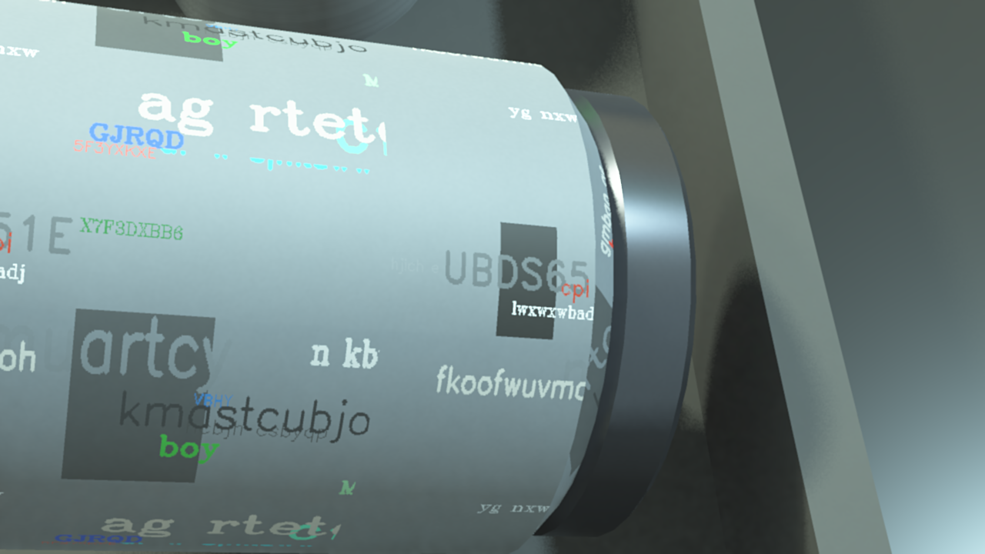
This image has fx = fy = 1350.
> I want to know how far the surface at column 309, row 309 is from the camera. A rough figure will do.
0.19 metres.
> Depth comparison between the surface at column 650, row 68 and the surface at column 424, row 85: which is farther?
The surface at column 650, row 68.
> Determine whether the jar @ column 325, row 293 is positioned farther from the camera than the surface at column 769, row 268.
No.
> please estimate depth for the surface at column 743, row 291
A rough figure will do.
0.26 metres.
